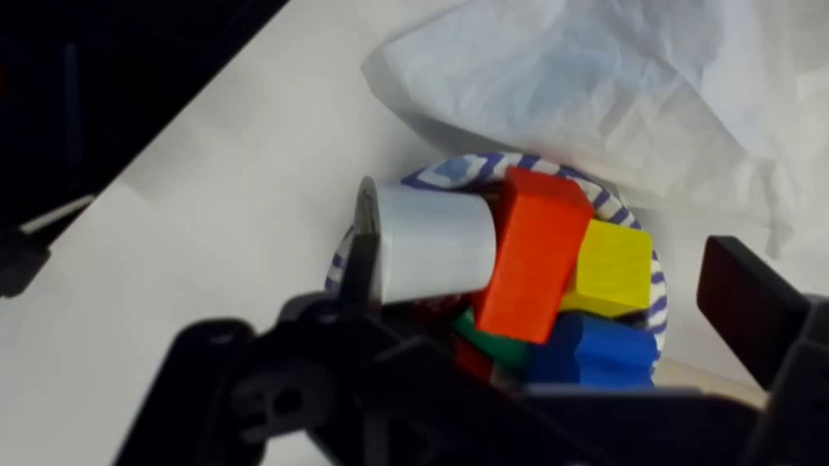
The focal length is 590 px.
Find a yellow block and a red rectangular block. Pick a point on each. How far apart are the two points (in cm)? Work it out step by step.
Yellow block: at (613, 264), depth ≈ 22.4 cm
Red rectangular block: at (535, 256), depth ≈ 21.2 cm
Gap across the image ≈ 3.2 cm
Depth gap = 22.4 − 21.2 = 1.2 cm
Straight-line distance = √(gap across the image² + depth gap²) = √(3.2² + 1.2²) = 3.4 cm
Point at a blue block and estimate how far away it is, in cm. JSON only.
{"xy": [609, 353], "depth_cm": 22.3}
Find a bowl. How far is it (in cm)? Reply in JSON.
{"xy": [463, 172], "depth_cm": 22.4}
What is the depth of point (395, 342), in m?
0.10
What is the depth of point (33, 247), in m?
0.21
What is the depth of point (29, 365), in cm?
30.4
